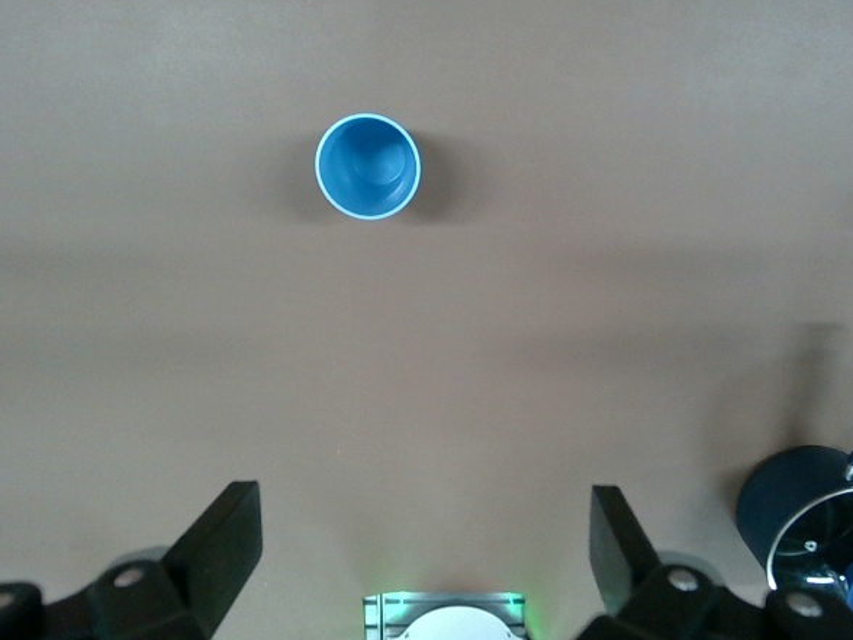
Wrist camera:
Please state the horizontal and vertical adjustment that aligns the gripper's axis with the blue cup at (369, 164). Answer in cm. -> Left by 7.8 centimeters / up by 13.7 centimeters.
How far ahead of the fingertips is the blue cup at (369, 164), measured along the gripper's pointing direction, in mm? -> 378 millimeters.
